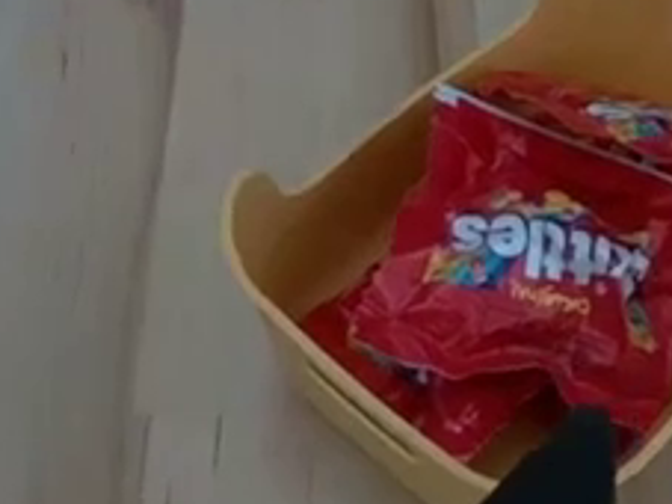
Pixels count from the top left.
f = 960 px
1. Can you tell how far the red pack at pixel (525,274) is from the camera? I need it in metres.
0.21 m.
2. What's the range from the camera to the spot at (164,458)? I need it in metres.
0.24 m.
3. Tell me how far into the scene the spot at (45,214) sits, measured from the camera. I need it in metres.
0.28 m.
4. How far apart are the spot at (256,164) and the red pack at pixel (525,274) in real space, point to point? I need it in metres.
0.10 m.
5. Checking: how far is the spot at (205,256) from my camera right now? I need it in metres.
0.27 m.
